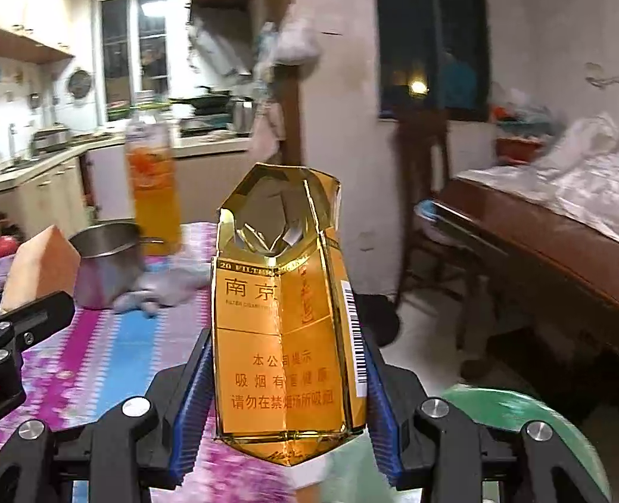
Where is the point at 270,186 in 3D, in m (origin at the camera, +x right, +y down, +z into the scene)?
(-0.015, -0.025, 0.139)

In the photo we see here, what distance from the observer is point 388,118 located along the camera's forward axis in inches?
61.07

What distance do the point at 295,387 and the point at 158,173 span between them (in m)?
0.565

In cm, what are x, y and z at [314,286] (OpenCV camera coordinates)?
(0.2, 1.1, 11.6)

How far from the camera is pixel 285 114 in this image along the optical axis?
57.10 inches

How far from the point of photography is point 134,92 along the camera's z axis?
3.040 m

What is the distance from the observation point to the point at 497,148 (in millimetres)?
1753

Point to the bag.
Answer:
(546,421)

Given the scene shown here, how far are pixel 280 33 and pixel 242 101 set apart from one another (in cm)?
57.6

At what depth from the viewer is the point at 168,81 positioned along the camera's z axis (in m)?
3.122

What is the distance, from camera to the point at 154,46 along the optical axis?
294.5 cm

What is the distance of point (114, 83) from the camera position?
2933 mm

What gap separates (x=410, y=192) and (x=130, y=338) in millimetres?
1354

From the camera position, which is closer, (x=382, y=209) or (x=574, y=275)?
(x=574, y=275)

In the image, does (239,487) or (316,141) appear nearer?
(239,487)

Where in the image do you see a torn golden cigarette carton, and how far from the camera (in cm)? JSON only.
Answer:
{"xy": [285, 332], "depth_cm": 11.3}

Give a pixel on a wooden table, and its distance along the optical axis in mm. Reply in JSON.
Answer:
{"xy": [585, 279], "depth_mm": 474}

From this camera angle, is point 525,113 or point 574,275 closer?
point 574,275

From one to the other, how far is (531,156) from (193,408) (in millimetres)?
1885

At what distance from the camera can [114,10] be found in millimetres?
2618
